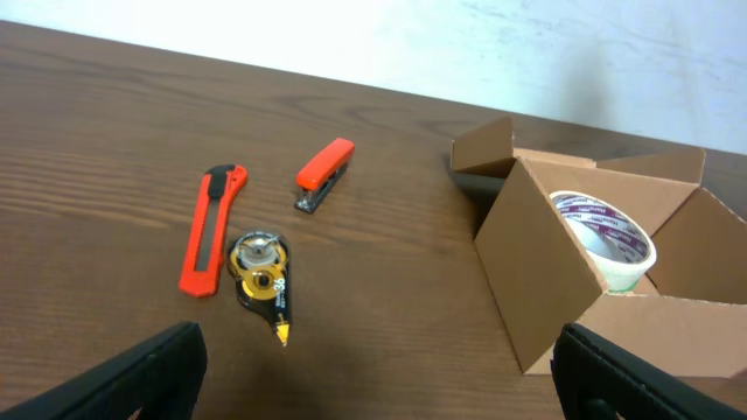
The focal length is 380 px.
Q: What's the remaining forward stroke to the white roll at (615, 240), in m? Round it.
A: Roughly 0.20 meters
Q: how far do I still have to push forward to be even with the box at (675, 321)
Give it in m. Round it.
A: Roughly 0.11 meters
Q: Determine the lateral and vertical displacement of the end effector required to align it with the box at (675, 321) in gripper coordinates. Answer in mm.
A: 191 millimeters to the right / 96 millimeters down
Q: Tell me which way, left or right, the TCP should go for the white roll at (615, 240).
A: Right
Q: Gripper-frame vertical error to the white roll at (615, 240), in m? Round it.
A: 0.09 meters down
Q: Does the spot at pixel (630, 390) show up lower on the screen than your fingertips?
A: Yes
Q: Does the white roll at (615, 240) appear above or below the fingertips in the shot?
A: Above
